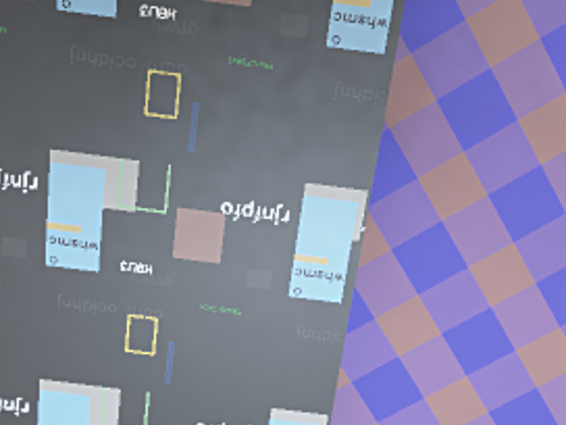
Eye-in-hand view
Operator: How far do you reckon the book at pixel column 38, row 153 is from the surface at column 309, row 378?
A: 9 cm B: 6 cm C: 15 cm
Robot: A
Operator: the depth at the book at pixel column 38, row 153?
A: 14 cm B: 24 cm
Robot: B
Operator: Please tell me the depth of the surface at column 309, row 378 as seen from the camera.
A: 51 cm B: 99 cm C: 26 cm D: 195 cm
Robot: C
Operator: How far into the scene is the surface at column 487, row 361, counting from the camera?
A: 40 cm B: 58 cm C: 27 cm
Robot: C
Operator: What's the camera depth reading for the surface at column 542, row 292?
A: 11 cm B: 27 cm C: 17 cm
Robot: B
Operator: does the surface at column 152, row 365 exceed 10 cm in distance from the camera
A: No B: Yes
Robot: B
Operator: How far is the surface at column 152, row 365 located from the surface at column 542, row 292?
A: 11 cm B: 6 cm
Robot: A
